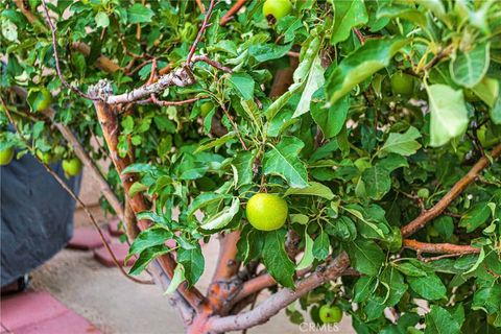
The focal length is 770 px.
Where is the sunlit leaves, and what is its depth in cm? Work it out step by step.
Position in the image: (361, 65)
Endpoints: (327, 92), (400, 39)
Span in the image = √((400 - 327)² + (92 - 39)²) = 90 px
Real span ≈ 9.3 cm
Distance = focal length × real span / span in the image = 770 × 9.3 / 90 = 79.6 cm
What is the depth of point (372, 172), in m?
1.181
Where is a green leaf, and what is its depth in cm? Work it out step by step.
Position in the image: (296, 78)
Endpoints: (269, 120), (319, 40)
Span in the image = √((319 - 269)² + (120 - 40)²) = 94 px
Real span ≈ 11.8 cm
Distance = focal length × real span / span in the image = 770 × 11.8 / 94 = 96.7 cm
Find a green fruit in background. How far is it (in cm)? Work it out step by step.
Position in the image: (266, 212)
Endpoints: (245, 209), (287, 214)
Span in the image = √((287 - 245)² + (214 - 209)²) = 42 px
Real span ≈ 5.5 cm
Distance = focal length × real span / span in the image = 770 × 5.5 / 42 = 100.8 cm
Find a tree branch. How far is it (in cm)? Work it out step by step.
Position in the image: (130, 179)
Endpoints: (91, 87), (195, 308)
Span in the image = √((195 - 91)² + (308 - 87)²) = 244 px
Real span ≈ 40.9 cm
Distance = focal length × real span / span in the image = 770 × 40.9 / 244 = 129.1 cm
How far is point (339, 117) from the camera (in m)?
0.941
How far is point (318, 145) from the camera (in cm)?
116.4
